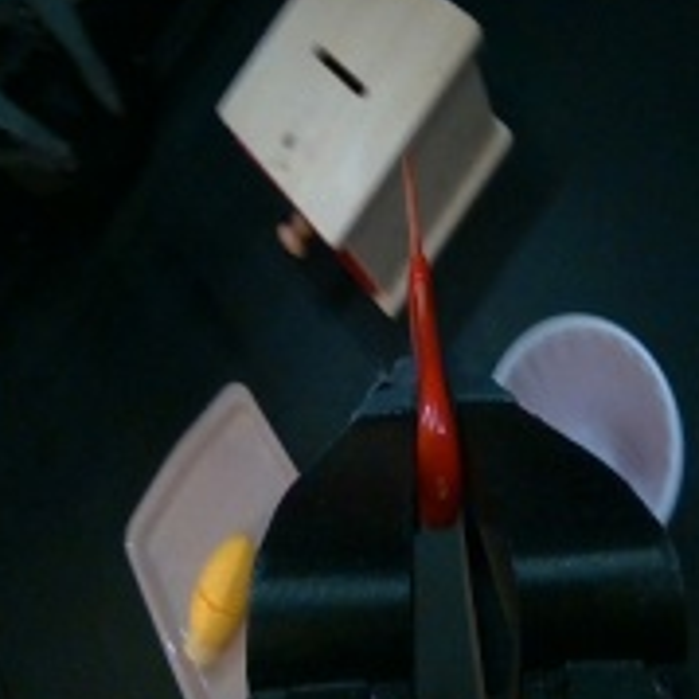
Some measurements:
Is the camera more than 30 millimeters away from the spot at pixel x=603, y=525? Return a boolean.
true
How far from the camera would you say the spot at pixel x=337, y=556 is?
approx. 7.9 centimeters
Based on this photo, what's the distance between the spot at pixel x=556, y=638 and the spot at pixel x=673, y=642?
approx. 1.4 centimeters
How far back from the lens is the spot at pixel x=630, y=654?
approx. 7.1 centimeters
